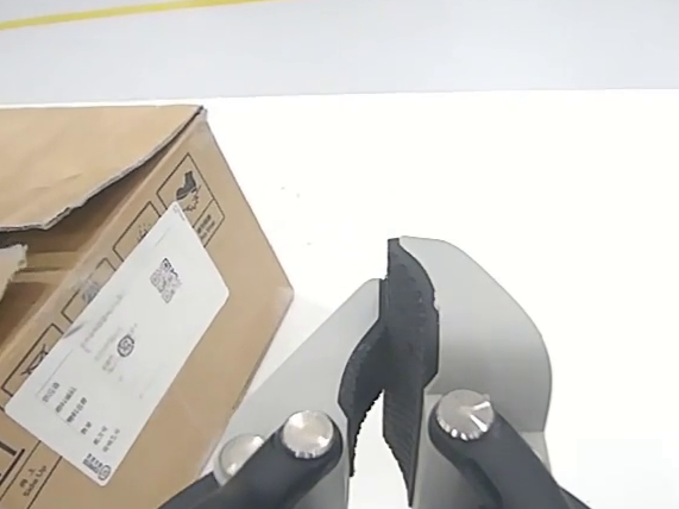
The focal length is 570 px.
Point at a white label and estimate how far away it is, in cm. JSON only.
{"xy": [106, 377], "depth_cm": 27.0}
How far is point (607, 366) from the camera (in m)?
0.340
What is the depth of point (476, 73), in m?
1.676
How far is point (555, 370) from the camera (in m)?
0.346
